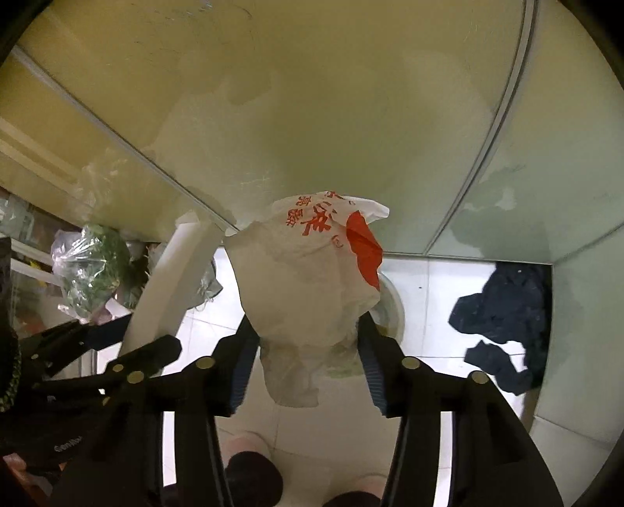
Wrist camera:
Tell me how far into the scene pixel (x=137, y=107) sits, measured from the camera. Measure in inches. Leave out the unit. 4.9
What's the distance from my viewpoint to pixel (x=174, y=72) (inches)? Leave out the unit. 3.9
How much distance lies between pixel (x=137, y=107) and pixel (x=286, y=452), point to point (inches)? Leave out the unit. 25.1
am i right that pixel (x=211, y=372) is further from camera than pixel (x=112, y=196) No
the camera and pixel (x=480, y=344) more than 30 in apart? No
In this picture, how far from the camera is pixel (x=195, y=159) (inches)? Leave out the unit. 7.9
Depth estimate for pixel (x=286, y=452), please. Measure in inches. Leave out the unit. 16.3
